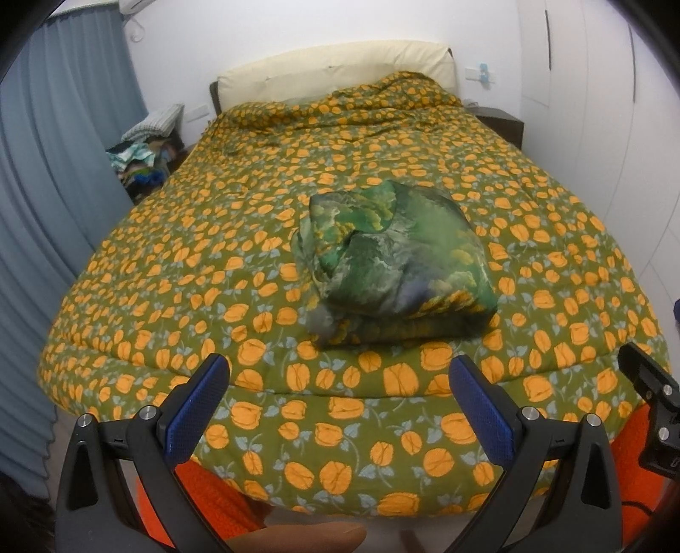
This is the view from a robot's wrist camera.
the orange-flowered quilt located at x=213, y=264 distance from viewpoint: 57.1 cm
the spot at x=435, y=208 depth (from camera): 36.6 cm
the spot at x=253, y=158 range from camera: 105.5 cm
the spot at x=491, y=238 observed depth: 48.4 cm
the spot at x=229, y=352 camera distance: 39.8 cm
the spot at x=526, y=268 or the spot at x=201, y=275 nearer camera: The spot at x=526, y=268
